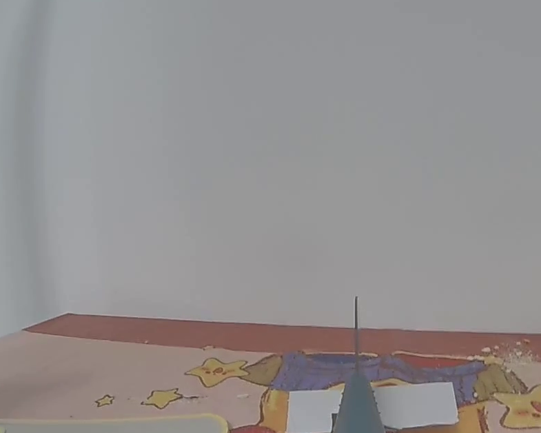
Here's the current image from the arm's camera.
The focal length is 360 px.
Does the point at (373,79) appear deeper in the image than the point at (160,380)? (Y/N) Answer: Y.
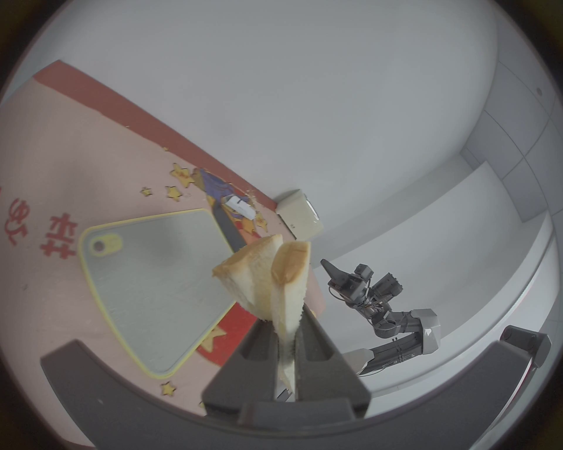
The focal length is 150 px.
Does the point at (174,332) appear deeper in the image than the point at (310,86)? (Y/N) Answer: N.
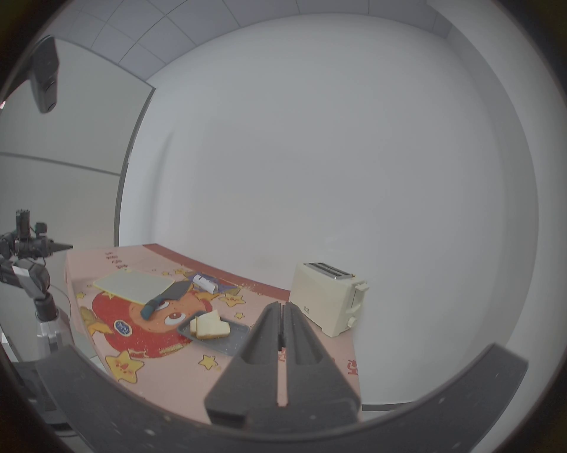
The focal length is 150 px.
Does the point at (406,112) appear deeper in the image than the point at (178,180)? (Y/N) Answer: N.
